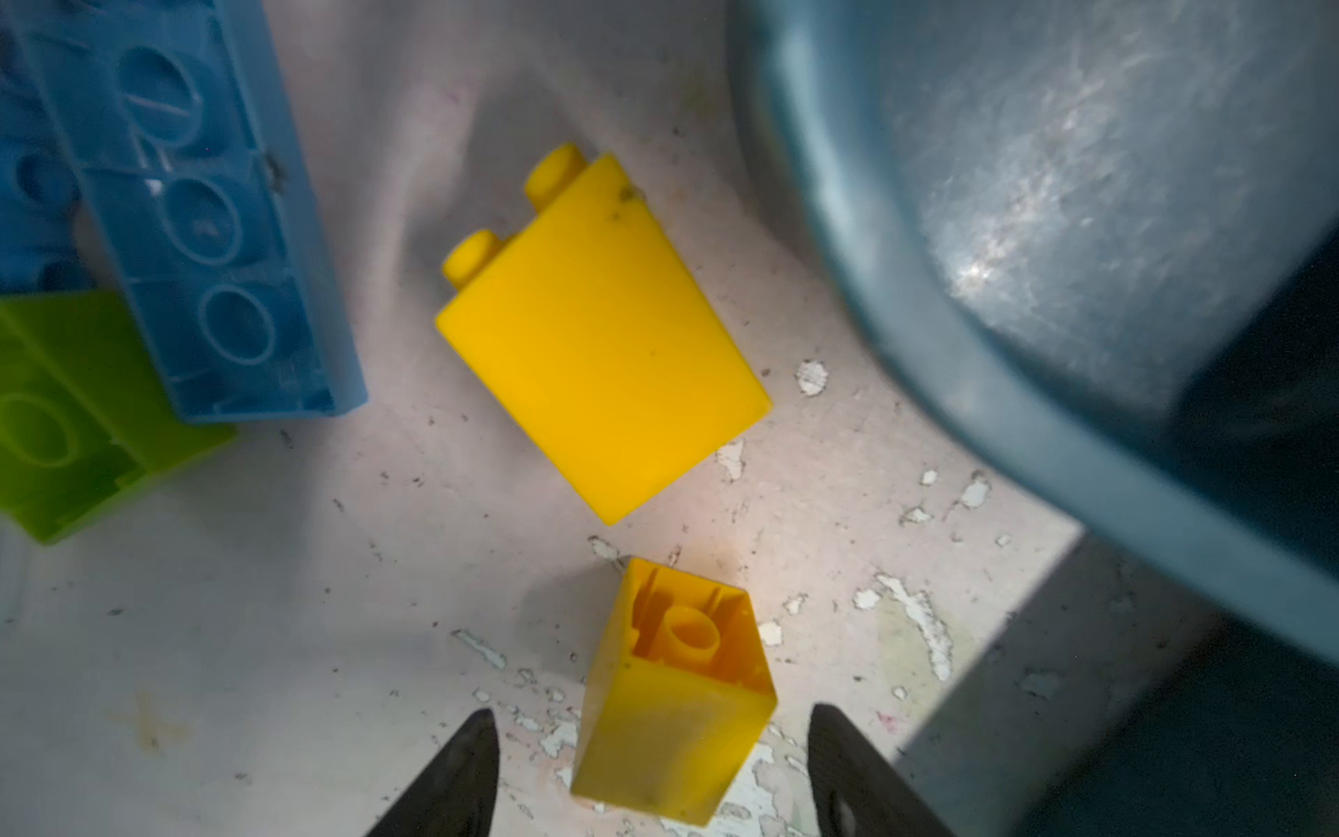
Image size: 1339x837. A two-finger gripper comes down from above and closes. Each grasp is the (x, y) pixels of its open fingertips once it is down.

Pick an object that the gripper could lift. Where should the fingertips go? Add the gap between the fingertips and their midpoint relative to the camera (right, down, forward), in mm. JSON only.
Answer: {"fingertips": [[504, 416], [734, 218]], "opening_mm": 55, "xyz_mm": [-8, -23, 87]}

